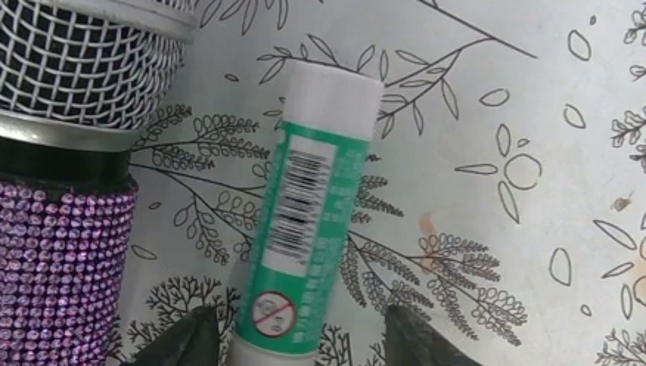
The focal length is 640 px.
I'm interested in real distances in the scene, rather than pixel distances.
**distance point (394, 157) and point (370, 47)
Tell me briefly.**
About 0.025 meters apart.

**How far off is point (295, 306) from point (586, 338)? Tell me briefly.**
About 0.071 meters, straight-line.

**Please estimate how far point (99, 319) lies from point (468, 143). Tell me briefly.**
Approximately 0.088 meters.

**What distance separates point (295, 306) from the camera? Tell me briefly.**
Roughly 0.131 meters from the viewpoint.

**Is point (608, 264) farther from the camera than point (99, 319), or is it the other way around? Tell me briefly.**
Farther: point (608, 264)

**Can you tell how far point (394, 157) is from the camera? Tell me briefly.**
The depth is 0.148 meters.

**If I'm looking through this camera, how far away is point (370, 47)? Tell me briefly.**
It's roughly 0.146 meters from the lens.

